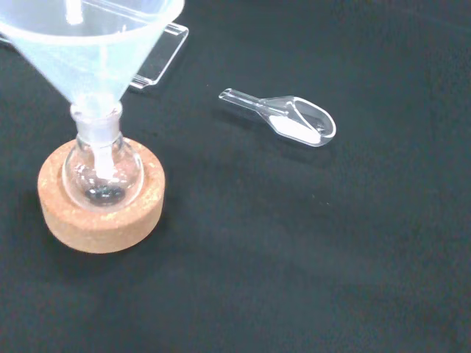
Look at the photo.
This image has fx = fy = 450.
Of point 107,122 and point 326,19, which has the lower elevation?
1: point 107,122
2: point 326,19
2
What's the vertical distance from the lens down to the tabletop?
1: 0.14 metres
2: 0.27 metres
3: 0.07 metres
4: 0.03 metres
2
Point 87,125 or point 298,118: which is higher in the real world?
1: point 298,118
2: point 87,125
2
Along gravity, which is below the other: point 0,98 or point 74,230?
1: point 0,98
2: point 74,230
1
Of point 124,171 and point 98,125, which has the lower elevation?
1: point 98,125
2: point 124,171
2
